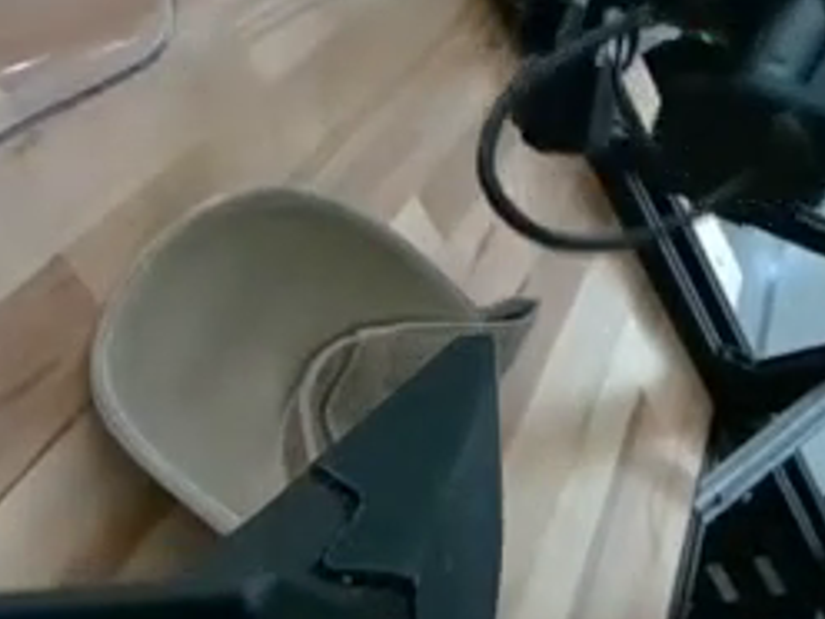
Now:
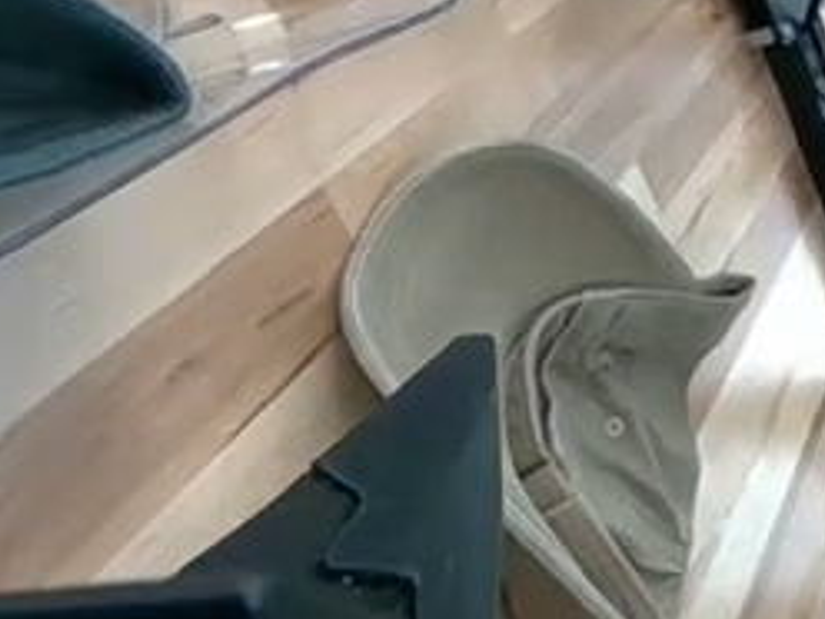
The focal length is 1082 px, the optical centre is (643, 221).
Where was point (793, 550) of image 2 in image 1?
[615, 559]
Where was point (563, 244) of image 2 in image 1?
[332, 287]
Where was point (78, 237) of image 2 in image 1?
out of view
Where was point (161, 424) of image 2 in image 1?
out of view
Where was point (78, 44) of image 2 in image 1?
out of view
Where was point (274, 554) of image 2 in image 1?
on the gripper
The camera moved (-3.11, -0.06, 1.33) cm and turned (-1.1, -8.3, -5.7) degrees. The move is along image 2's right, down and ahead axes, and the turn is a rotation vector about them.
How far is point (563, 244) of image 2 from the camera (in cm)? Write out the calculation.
In image 1: (332, 287)
Lens distortion: small
Without the rotation = (332, 287) rotated by (1.1, 8.3, 5.7) degrees = (492, 242)
Parallax in x = 492 - 563 = -71 px
Pixels from centre = 492 - 643 = -151 px
Depth = (focal length × move right - pixels from centre × move ahead) / parallax = (1082 × (-3.11) - (-151) × 1.33) / (-71) = (-3365.02 - (-200.83)) / (-71) = -3164.19 / (-71) = 44.6 cm
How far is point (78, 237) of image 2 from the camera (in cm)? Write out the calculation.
In image 1: out of view, so can't triangulate
Depth by eye ≈ 29.0 cm
